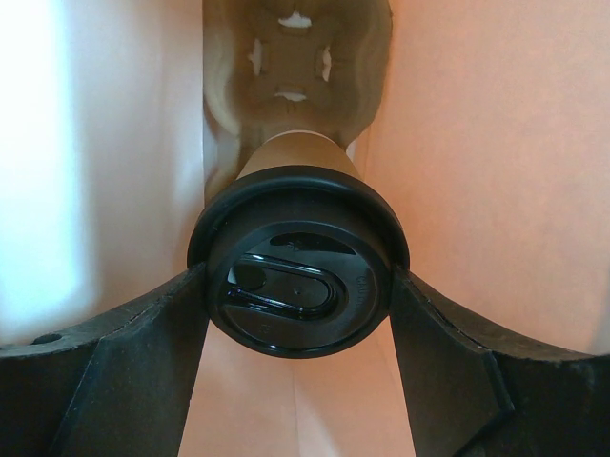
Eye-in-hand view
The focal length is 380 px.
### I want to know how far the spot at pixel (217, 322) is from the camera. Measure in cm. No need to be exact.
Depth: 14 cm.

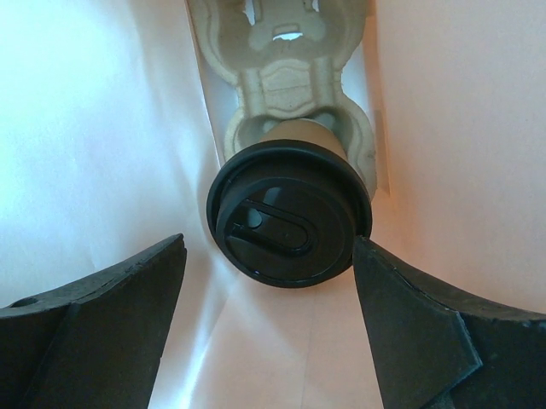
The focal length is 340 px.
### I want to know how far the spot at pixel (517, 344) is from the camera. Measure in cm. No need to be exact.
Depth: 5 cm.

